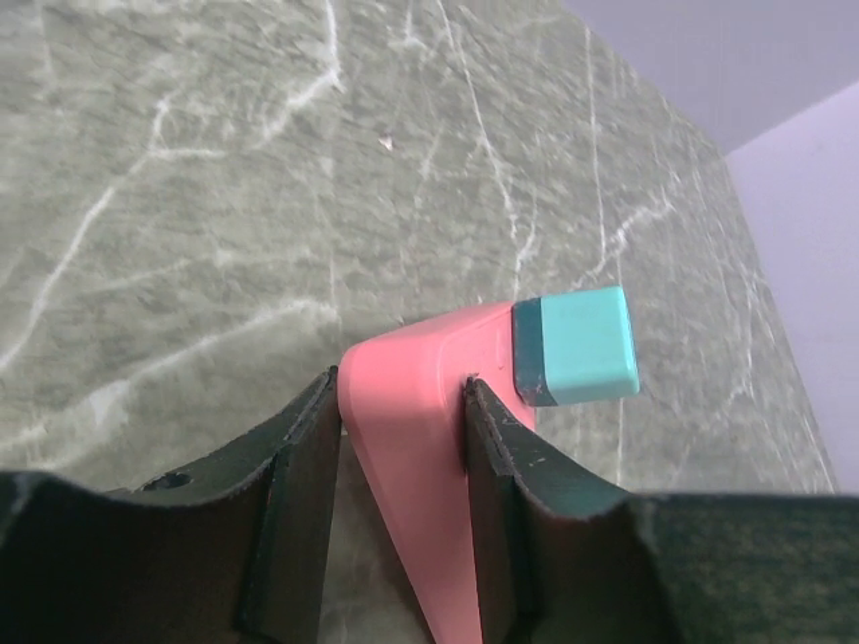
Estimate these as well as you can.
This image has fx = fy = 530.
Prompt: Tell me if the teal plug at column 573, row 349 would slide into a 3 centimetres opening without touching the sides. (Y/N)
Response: N

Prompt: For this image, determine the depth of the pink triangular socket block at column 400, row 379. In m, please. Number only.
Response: 0.132

